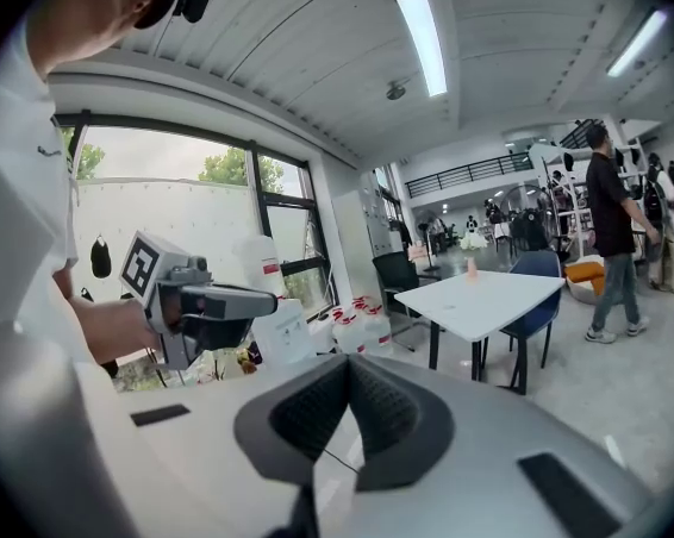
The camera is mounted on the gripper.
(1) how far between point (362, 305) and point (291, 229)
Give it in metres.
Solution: About 1.308 m.
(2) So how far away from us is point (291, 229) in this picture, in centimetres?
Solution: About 226.0 cm.
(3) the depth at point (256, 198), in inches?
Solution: About 68.1 in.
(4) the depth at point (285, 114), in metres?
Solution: About 1.631 m.
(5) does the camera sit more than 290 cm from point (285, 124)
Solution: No.
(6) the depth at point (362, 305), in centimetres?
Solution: About 187.9 cm.
